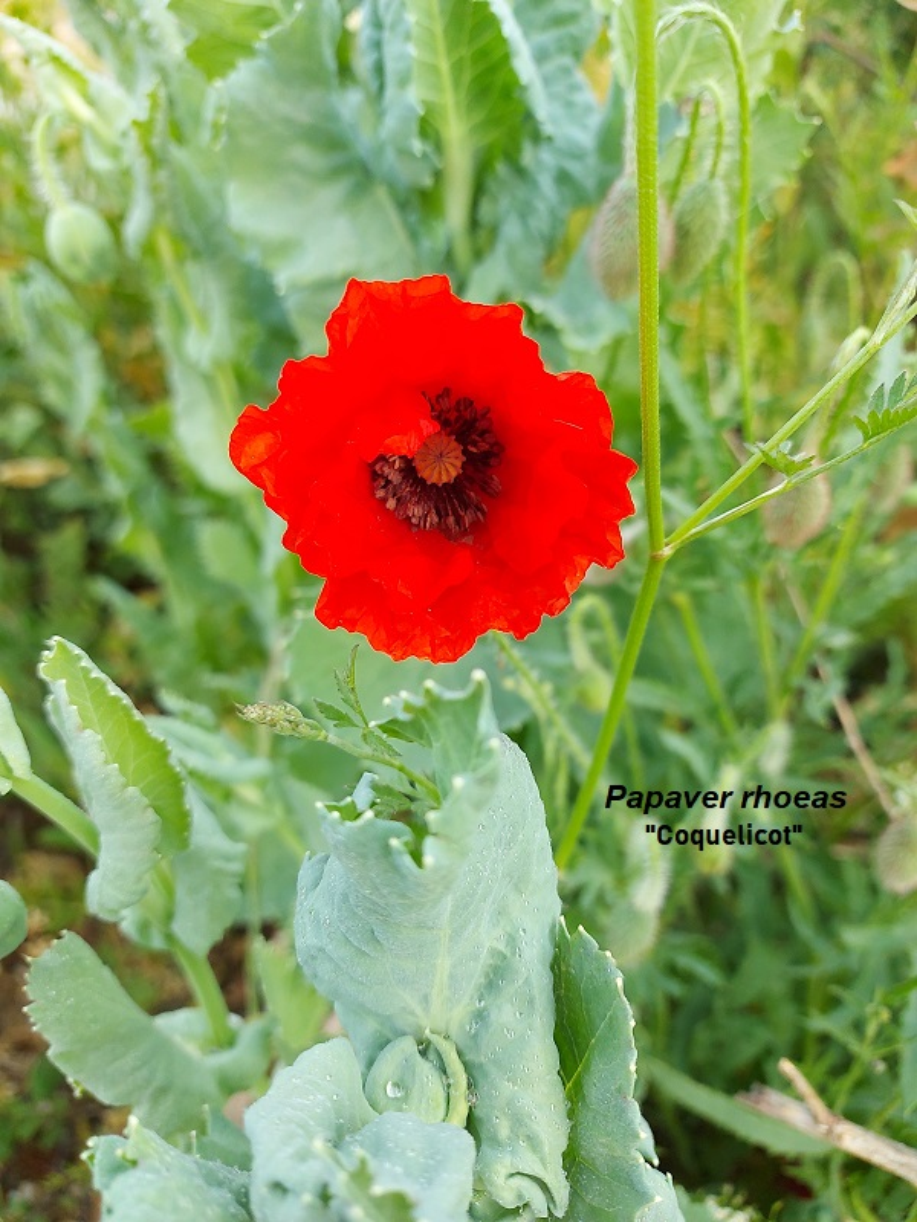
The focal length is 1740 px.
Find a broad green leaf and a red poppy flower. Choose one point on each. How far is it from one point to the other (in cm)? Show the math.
Broad green leaf: at (115, 778), depth: about 28.2 cm
Red poppy flower: at (437, 469), depth: about 30.3 cm
Gap in the image plane: about 7.4 cm
Depth gap = 30.3 - 28.2 = 2.1 cm
Straight-line distance = sqrt(gap in the image plane^2 + depth gap^2) = sqrt(7.4^2 + 2.1^2) = 7.7 cm
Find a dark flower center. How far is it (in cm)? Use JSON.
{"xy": [443, 471], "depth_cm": 30.3}
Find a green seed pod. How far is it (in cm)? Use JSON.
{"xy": [624, 240], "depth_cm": 34.2}
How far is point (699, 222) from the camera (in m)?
0.33
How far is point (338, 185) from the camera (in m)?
0.40
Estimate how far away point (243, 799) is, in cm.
38.8
